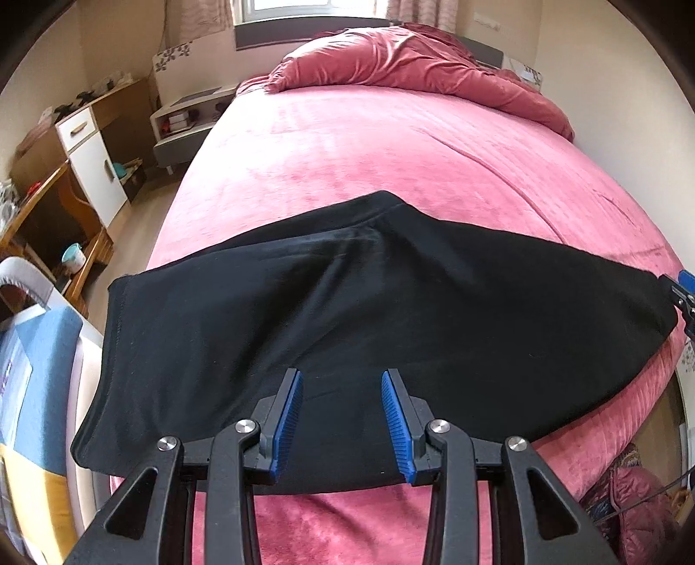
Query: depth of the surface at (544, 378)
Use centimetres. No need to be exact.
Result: ~18 cm
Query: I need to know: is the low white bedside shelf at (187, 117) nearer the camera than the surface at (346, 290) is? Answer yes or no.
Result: no
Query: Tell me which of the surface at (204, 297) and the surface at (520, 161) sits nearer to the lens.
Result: the surface at (204, 297)
